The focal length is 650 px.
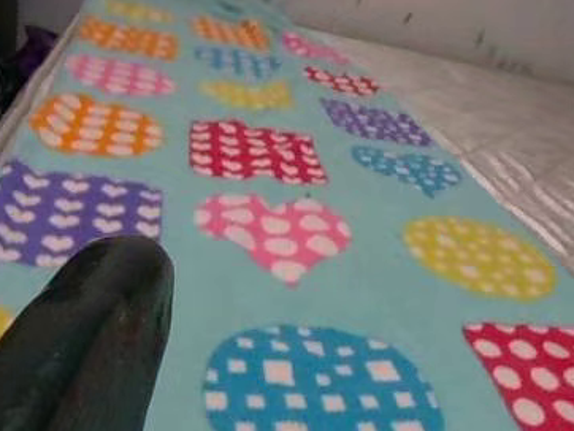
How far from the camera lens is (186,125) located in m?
0.662

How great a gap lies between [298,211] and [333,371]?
0.199 meters

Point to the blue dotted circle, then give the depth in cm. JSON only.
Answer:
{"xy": [321, 408], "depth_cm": 33.2}

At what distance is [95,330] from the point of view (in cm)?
7.3

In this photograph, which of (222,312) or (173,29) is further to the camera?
(173,29)

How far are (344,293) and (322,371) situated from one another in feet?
0.286

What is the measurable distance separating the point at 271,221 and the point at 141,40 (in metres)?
0.492

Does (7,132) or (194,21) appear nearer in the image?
(7,132)

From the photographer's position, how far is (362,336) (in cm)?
39.7

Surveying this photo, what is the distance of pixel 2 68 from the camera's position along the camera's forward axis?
3.086 ft

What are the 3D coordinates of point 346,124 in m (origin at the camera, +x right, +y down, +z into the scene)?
(0.074, -0.111, 0.789)

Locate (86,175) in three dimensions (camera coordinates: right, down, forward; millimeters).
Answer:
(-154, -31, 516)

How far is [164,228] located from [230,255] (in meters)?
0.054

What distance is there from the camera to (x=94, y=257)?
9.0 cm

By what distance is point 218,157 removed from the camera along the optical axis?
0.604 m

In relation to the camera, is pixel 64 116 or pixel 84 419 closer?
pixel 84 419

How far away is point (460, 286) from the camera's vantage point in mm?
478

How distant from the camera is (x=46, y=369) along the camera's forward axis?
6.5 centimetres
